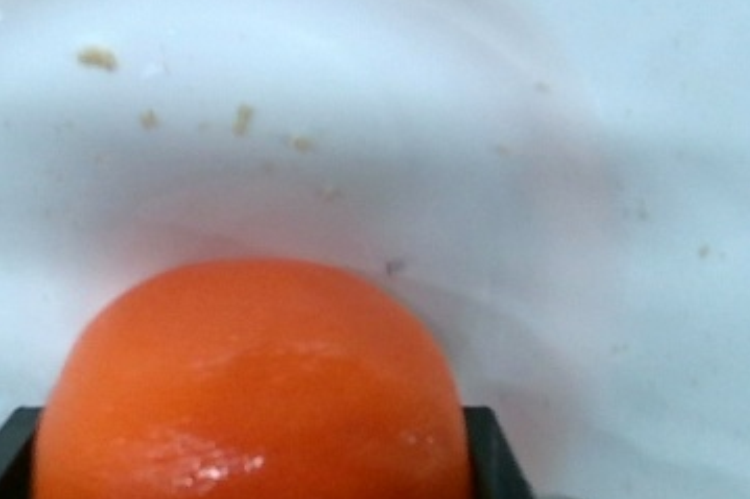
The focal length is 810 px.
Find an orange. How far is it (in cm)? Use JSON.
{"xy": [253, 445], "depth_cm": 11.3}
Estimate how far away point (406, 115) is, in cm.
15.8
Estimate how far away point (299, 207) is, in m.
0.160
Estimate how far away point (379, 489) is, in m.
0.116
